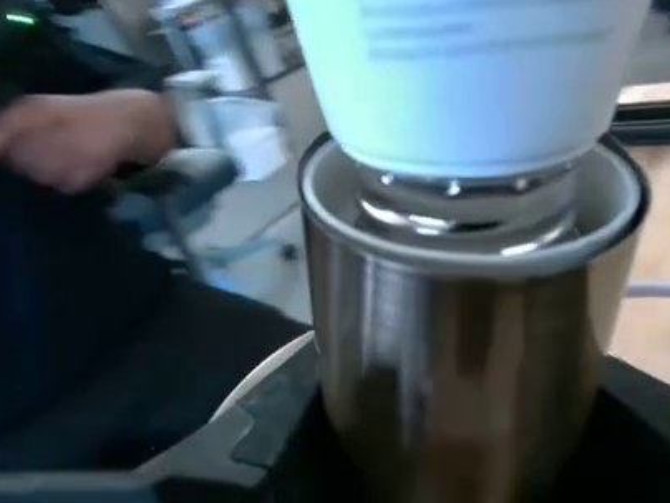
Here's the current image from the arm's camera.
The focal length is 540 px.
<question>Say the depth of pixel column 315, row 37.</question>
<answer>approximately 2.2 inches</answer>
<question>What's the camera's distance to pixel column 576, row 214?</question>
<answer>approximately 2.4 inches</answer>
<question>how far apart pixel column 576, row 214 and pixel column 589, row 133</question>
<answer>approximately 0.4 inches</answer>
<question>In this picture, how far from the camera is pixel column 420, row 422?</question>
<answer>approximately 2.5 inches</answer>
